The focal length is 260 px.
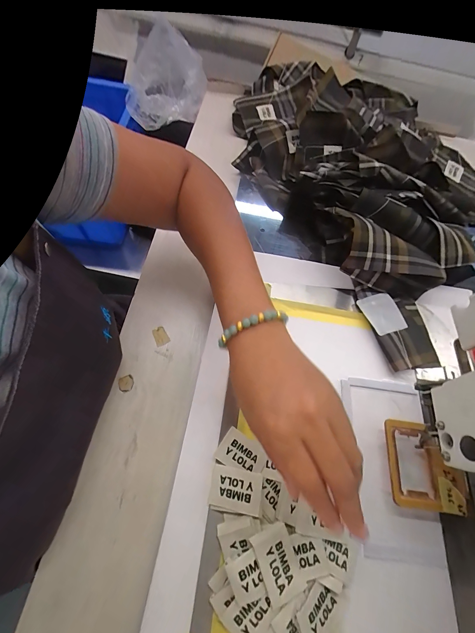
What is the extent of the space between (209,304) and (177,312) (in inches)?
1.84

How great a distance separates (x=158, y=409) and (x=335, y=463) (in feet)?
0.684

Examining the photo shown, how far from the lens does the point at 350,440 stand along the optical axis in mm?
179

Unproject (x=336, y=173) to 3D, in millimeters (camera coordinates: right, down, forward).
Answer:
(162, -236, 431)

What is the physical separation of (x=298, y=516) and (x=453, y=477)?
0.555 ft

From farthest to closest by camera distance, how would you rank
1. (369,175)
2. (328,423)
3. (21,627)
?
(369,175) → (21,627) → (328,423)

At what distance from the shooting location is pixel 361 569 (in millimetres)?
248

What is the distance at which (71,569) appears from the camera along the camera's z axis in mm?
242

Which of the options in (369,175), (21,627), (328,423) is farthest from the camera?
(369,175)

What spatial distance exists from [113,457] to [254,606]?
0.600 feet

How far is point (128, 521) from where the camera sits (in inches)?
10.17

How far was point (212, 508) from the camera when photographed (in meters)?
0.252

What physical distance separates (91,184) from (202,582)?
36.4 cm

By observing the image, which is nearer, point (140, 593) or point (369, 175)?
point (140, 593)

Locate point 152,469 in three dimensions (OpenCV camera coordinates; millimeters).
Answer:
(-89, 161, 275)

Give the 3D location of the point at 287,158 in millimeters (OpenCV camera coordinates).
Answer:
(84, -266, 441)

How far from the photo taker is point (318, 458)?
0.546 feet

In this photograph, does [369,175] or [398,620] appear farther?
[369,175]

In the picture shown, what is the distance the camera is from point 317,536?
0.244 meters

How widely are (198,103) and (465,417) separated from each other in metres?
0.770

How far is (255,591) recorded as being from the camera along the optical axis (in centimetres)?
21.6

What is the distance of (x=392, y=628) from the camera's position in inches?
9.16
